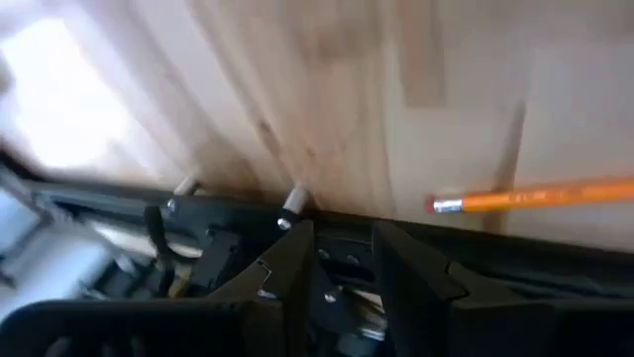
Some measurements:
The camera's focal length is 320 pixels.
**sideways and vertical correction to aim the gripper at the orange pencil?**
right: 10.4 cm and up: 0.5 cm

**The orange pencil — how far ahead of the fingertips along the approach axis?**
2.7 cm

